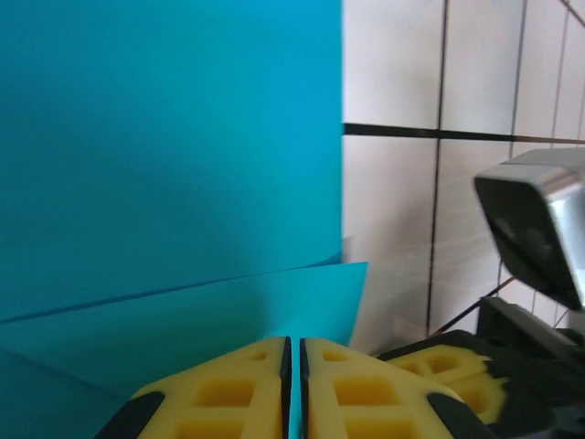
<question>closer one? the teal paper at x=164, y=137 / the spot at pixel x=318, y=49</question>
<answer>The teal paper at x=164, y=137 is closer to the camera.</answer>
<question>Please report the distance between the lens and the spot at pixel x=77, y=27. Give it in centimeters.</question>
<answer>Close to 6.5 centimeters.</answer>
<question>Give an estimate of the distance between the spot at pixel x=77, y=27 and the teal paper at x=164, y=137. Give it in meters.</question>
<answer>Roughly 0.024 meters in a straight line.</answer>
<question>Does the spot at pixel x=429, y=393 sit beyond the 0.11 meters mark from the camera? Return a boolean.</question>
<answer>false</answer>
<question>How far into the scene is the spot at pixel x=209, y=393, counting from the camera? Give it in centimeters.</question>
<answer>I'd estimate 7.1 centimeters.</answer>
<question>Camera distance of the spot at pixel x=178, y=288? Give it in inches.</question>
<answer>Approximately 3.3 inches.</answer>
